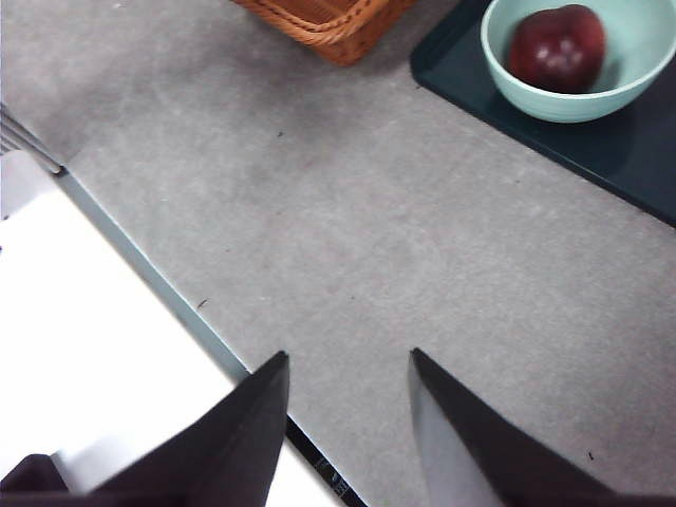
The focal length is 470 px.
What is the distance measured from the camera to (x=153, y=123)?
0.445 meters

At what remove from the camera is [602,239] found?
0.309 m

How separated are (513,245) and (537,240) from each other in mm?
15

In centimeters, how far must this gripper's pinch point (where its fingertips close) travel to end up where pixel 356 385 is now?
19.4

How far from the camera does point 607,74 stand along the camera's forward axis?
34.7cm

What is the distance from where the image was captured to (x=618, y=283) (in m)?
0.296

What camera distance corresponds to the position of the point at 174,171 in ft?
1.364

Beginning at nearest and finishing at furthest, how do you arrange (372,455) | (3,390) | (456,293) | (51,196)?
(372,455) < (456,293) < (3,390) < (51,196)

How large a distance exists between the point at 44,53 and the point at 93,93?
0.110m

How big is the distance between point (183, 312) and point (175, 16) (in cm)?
32.9

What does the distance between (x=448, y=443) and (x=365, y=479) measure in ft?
0.731

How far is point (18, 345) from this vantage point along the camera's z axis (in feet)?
1.236

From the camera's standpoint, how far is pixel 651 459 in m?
0.257

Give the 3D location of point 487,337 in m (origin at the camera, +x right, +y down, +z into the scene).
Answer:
(0.089, 0.054, 0.301)

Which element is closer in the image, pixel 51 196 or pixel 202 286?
pixel 202 286

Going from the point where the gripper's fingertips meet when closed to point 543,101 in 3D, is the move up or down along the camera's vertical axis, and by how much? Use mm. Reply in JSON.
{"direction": "up", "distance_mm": 123}

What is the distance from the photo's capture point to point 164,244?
38.8 cm

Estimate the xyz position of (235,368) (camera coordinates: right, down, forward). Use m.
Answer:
(-0.078, 0.081, 0.335)

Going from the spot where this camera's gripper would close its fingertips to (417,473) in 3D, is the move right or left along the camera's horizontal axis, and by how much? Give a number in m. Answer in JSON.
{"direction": "right", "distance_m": 0.041}

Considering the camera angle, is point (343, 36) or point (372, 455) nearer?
point (372, 455)

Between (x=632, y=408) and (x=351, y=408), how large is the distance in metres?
0.162

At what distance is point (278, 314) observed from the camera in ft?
1.117

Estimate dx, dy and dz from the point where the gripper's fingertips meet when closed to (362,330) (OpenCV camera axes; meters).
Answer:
(0.010, 0.023, 0.198)

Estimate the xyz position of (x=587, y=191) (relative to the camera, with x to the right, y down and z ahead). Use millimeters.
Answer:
(163, -41, 324)

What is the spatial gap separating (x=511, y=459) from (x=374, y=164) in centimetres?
31.5

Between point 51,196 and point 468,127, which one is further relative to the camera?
point 51,196

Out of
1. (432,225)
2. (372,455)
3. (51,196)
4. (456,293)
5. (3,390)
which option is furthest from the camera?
(51,196)
